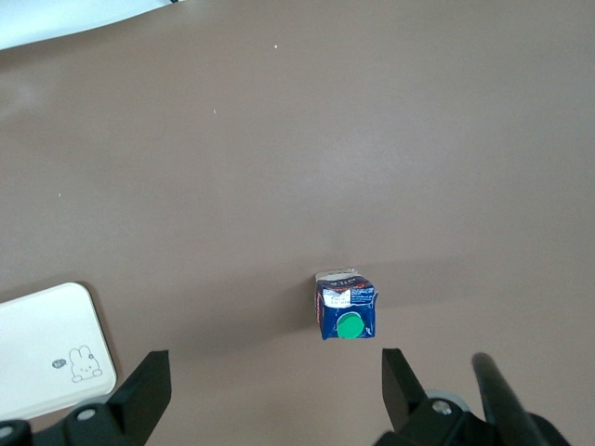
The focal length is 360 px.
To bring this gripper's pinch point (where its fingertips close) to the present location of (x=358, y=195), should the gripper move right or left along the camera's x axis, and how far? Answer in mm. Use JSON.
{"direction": "right", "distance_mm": 114}

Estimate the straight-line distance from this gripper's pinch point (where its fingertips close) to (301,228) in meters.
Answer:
0.48

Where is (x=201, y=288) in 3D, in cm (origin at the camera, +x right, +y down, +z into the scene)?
(-18.0, 11.7, 65.5)

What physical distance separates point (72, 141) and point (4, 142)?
0.13 meters

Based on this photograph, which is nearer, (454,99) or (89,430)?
(89,430)

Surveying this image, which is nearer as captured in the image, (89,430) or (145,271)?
(89,430)

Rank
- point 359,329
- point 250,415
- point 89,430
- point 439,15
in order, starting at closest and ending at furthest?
point 89,430
point 359,329
point 439,15
point 250,415

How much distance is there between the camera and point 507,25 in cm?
61.3

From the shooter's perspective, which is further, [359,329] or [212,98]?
[212,98]

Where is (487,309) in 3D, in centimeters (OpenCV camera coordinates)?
(33.5, 15.2, 63.7)

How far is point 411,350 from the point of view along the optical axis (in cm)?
64.6

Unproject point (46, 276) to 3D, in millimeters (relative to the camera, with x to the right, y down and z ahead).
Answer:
(-473, 97, 665)

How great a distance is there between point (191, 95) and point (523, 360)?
0.76 meters

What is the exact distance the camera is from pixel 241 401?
2.170 ft

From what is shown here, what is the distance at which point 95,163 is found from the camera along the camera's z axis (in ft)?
2.14

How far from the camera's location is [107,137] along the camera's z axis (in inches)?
25.59

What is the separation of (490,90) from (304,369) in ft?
1.95

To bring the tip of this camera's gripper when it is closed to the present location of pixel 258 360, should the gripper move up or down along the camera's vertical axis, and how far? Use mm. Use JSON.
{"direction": "down", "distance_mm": 188}

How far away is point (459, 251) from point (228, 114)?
47.7 centimetres

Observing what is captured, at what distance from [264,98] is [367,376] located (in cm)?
53.3

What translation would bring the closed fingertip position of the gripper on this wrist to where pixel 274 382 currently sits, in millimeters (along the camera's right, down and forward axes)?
(-35, 230, 493)

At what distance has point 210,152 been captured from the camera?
2.113 ft

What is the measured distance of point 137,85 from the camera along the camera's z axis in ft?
2.11

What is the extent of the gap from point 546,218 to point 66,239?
0.87 m

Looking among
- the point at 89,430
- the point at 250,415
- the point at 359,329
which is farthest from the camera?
the point at 250,415

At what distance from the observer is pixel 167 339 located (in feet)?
2.17

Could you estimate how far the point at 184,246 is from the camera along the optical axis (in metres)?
0.65
